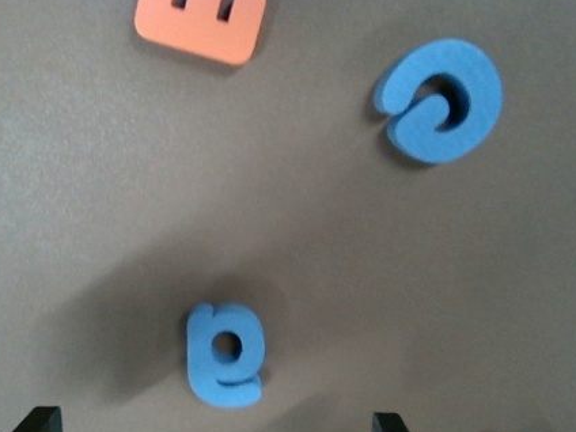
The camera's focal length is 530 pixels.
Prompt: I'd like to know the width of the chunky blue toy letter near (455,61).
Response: About 3.2 cm across.

